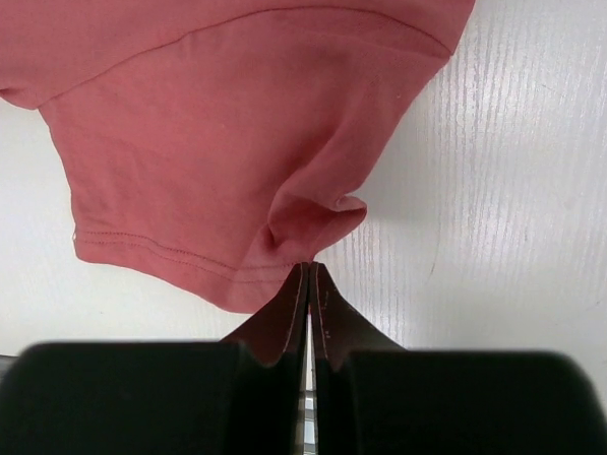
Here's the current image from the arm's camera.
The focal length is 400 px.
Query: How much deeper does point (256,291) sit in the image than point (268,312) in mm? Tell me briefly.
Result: Point (256,291) sits 107 mm further back.
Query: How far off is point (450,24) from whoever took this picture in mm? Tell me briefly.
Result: 148 mm, roughly.
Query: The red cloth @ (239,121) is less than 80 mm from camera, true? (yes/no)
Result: no
